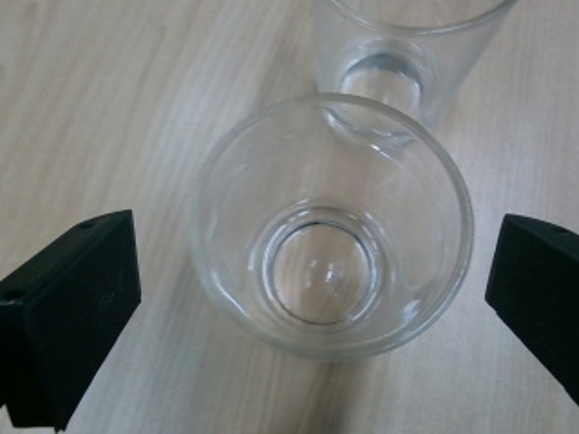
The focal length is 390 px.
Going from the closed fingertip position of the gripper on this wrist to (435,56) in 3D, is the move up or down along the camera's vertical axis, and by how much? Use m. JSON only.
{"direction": "up", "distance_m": 0.064}

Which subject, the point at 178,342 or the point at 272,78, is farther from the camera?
the point at 272,78

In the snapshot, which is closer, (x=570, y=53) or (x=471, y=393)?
(x=471, y=393)

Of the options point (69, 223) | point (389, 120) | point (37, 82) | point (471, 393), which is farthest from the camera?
point (37, 82)

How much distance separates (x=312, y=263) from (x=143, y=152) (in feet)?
0.357

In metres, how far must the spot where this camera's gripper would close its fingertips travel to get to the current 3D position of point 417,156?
0.041

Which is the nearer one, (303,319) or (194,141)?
(303,319)

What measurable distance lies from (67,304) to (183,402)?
12.1 cm

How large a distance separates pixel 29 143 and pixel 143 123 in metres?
0.067

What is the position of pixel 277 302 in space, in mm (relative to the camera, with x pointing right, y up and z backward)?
(-5, -39, -177)

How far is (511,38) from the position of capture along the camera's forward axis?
0.709 feet

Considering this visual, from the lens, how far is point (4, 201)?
0.205 metres

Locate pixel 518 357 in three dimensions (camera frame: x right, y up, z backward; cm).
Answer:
(9.6, -5.9, -16.7)

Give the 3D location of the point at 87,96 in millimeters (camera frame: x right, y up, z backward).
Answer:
(-118, 70, -223)

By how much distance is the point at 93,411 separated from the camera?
0.169 meters

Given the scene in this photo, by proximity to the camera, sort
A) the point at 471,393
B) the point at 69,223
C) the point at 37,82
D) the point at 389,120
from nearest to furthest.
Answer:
the point at 389,120
the point at 471,393
the point at 69,223
the point at 37,82

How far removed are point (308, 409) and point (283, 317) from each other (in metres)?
0.039

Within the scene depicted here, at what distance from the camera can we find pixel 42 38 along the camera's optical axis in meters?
0.239

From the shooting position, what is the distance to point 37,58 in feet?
0.770

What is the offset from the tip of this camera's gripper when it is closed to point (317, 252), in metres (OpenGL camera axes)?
(0.007, -0.010, -0.071)

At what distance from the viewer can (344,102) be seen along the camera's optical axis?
0.382ft

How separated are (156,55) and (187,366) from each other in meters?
0.176

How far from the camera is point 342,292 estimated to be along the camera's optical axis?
178 millimetres

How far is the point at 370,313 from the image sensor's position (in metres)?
0.173

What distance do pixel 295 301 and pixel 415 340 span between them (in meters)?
0.054

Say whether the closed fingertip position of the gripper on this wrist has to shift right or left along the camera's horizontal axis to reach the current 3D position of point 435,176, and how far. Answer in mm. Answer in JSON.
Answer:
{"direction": "right", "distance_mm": 36}

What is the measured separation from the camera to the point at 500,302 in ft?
0.311
